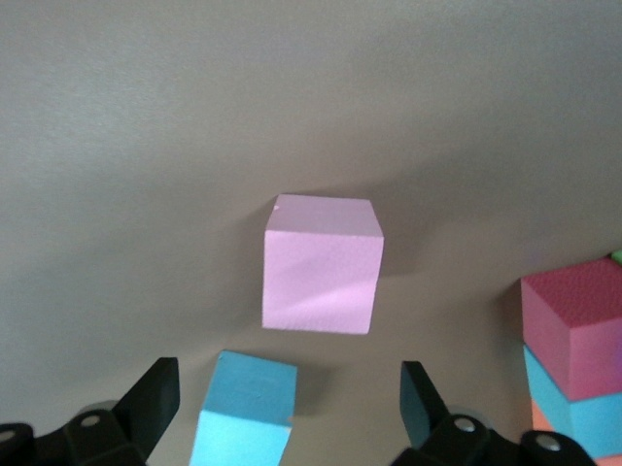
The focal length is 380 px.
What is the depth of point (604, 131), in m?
0.225
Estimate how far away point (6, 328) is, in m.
0.292
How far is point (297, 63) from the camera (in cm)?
21.2
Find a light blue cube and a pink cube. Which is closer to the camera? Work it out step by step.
Light blue cube: pixel (245, 408), depth ≈ 25.5 cm
Pink cube: pixel (322, 265), depth ≈ 19.5 cm
Comparison: 19.5 < 25.5
Closer to the camera: pink cube
